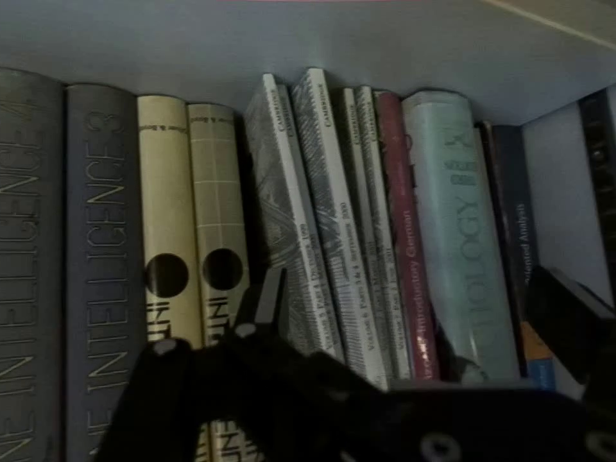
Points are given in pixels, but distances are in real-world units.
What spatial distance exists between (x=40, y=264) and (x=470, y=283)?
217mm

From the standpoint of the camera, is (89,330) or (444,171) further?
(444,171)

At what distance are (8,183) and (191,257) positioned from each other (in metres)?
0.09

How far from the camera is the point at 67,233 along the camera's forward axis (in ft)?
0.73

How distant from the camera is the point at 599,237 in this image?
25.7cm

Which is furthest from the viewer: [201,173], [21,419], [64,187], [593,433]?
[201,173]

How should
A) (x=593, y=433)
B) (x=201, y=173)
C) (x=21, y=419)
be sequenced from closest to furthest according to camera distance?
(x=593, y=433) → (x=21, y=419) → (x=201, y=173)

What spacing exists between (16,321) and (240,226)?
0.12 m

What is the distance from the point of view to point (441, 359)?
0.765 feet

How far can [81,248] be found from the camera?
22.1 cm

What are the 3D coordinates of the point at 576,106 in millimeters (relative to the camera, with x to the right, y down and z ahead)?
(169, -79, 271)

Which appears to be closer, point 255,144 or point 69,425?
point 69,425

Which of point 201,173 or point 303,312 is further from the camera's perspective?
point 201,173

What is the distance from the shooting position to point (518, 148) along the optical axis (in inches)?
12.01

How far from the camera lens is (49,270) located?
0.704 ft

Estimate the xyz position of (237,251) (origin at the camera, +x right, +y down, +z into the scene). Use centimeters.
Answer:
(-4.0, 1.2, 25.3)

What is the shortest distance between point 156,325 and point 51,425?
0.06m

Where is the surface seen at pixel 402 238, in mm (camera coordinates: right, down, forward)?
(51, 4, 238)

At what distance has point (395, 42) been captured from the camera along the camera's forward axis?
0.21m

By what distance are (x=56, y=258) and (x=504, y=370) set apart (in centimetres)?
24.0

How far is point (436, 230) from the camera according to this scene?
0.778ft

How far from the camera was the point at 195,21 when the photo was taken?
0.19m

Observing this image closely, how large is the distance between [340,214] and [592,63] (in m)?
0.16
